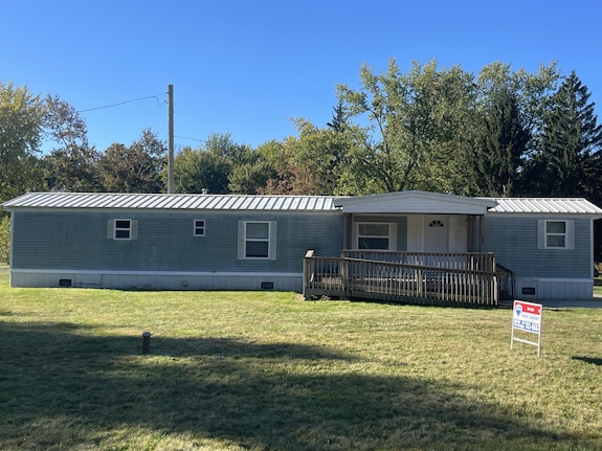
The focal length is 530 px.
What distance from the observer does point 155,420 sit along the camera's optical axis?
447 cm

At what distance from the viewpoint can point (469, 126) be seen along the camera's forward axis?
89.5 feet

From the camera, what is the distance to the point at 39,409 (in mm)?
4690

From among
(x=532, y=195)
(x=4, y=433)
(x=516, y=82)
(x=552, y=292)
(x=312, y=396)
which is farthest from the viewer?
(x=516, y=82)

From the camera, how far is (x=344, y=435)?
416 centimetres

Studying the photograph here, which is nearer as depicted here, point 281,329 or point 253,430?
point 253,430

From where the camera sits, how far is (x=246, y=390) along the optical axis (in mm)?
5313

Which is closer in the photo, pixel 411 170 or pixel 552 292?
pixel 552 292

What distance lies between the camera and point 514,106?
25.9m

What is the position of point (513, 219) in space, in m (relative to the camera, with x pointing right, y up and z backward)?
(6.25, 0.19, -15.57)

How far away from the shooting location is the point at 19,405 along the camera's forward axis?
4792 mm

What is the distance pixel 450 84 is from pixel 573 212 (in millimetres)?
17750

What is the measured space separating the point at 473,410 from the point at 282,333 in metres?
4.12

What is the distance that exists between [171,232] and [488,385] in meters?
12.5

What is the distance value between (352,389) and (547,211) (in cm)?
1203

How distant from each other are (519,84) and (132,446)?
32.9 m

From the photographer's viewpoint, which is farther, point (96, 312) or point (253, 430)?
point (96, 312)

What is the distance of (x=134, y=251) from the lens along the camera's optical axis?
1645 cm

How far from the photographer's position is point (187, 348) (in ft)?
23.4

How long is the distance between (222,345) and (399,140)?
24.3m

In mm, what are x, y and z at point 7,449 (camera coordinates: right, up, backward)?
(-2100, -1605, -3820)

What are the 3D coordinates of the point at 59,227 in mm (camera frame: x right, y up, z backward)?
(-7510, -64, -16493)

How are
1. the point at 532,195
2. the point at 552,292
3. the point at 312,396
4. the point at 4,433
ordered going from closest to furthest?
the point at 4,433 → the point at 312,396 → the point at 552,292 → the point at 532,195
